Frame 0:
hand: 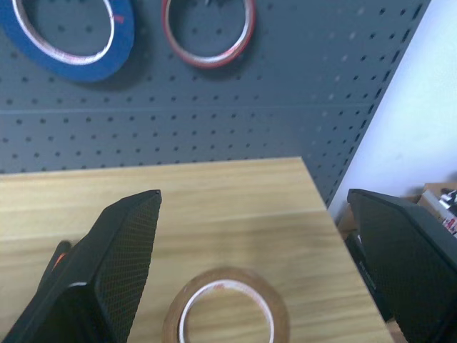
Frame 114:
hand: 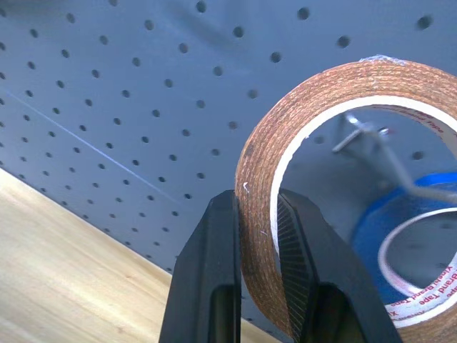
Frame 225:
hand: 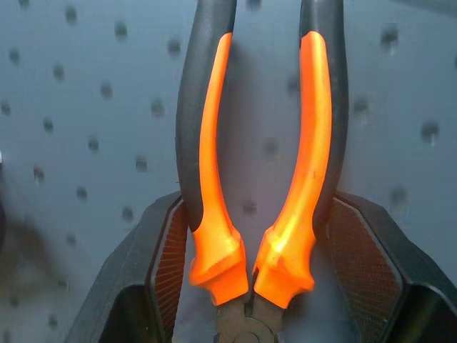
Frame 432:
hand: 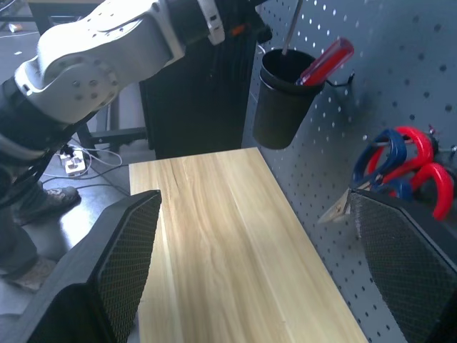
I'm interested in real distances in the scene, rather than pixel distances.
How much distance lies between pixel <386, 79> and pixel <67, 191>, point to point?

140.2 cm.

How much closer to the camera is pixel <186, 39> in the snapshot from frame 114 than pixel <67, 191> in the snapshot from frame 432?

117.0 cm.

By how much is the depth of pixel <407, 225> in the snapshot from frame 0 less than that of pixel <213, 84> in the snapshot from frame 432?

73.8 cm.

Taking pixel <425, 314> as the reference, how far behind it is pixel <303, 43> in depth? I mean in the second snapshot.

5.2 cm.

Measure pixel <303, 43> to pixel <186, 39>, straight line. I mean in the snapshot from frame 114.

6.5 cm.

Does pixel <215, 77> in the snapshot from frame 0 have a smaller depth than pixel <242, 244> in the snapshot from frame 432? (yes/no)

Yes.

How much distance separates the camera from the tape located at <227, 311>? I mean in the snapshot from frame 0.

25.5 cm.

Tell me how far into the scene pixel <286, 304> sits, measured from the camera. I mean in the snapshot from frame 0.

26.4 cm.

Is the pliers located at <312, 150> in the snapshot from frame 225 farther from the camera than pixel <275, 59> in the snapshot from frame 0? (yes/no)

No.

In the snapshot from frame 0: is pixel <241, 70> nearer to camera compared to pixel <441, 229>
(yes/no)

No.

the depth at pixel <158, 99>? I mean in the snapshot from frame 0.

30.7 cm.

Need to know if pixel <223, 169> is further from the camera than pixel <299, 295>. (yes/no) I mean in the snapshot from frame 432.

Yes.

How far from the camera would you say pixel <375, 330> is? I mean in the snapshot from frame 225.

6.6 cm.

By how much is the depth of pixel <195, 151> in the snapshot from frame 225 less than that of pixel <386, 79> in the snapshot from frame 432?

20.4 cm.

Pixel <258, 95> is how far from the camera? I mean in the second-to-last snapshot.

10.2 cm.

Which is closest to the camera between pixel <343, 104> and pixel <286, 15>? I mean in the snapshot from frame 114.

Pixel <343, 104>.

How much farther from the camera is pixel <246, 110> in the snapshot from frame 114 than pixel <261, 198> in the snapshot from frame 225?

6.5 cm.

